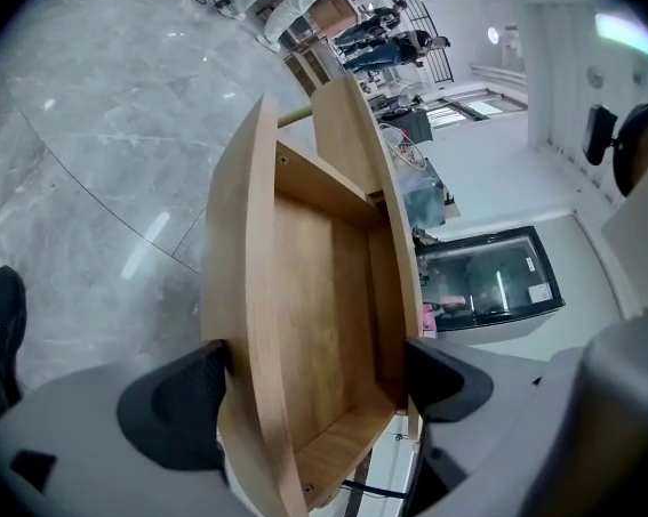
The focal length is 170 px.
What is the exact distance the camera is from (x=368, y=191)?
25.8cm

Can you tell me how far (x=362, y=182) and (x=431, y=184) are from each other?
1383 millimetres

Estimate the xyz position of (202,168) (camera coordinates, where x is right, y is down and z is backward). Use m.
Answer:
(-0.361, -0.267, -0.412)

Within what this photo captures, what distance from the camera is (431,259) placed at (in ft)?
2.372

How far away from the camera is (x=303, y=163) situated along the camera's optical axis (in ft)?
0.417

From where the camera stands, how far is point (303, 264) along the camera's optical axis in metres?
0.155

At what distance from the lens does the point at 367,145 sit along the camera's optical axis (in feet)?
0.853

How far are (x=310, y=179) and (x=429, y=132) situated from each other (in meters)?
2.984

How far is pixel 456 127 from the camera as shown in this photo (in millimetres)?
2266

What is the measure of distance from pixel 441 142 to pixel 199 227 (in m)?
3.572

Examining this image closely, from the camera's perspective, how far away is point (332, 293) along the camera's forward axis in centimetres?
24.3

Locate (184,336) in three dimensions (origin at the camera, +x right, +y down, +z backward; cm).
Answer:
(-32.4, 18.4, -31.8)

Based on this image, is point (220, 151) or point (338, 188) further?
point (220, 151)

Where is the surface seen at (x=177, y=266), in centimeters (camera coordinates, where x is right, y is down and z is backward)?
(-34.6, 2.1, -33.6)

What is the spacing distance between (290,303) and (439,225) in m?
1.869

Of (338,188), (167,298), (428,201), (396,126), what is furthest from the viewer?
(396,126)

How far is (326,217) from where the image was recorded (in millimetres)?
185

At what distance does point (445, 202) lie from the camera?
5.164 ft

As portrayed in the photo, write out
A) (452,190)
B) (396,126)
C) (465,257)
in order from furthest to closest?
(396,126) > (452,190) > (465,257)

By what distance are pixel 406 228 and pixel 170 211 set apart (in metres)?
0.507

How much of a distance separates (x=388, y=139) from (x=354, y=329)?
2.226m

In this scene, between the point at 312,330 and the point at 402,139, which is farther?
the point at 402,139

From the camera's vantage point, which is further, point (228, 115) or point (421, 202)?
point (421, 202)
